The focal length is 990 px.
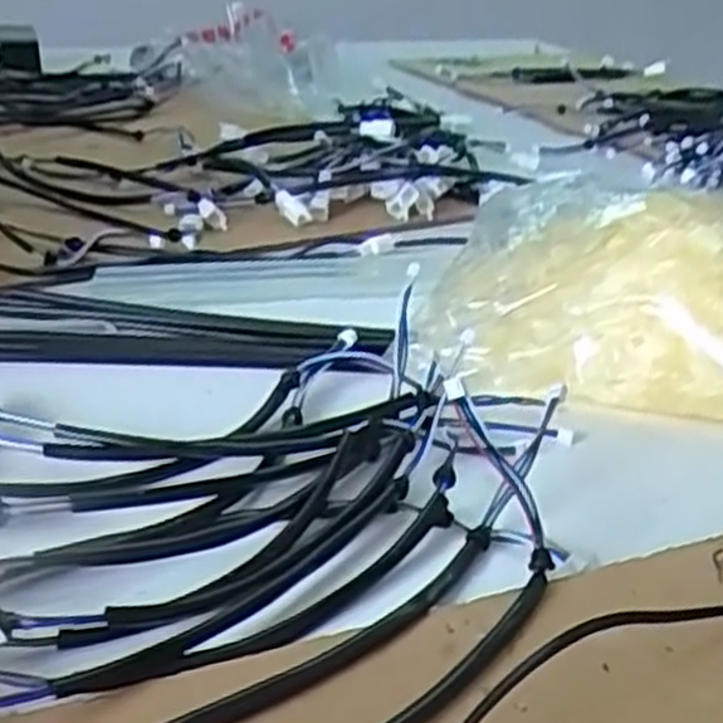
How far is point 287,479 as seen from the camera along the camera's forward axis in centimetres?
48.3

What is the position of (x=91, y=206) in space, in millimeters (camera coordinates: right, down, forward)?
(-237, -134, 891)

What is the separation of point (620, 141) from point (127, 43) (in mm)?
787

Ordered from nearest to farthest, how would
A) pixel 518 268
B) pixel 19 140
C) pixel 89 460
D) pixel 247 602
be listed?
1. pixel 247 602
2. pixel 89 460
3. pixel 518 268
4. pixel 19 140

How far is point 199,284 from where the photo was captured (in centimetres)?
70.7

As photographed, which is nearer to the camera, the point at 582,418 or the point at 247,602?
the point at 247,602

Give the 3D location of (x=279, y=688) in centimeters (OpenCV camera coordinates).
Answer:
(-2.9, 11.7, 34.7)

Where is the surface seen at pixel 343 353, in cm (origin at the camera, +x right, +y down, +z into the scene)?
(-1.0, -0.4, 59.4)

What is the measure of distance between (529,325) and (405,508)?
0.18 meters

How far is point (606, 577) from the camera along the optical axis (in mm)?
423

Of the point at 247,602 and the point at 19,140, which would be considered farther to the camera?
the point at 19,140

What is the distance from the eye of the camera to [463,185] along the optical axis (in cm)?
94.5

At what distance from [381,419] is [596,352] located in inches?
5.53

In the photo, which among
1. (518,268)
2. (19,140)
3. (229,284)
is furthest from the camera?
(19,140)

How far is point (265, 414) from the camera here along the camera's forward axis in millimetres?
536

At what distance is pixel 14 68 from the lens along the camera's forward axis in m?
1.44

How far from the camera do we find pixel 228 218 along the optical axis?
2.802 ft

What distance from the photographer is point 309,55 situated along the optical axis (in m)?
1.31

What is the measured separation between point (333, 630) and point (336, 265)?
42.0 centimetres

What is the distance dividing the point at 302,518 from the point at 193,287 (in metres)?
0.29

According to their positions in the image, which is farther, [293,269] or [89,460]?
[293,269]

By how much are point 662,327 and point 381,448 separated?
18.7 cm

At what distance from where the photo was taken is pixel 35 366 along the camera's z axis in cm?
60.6
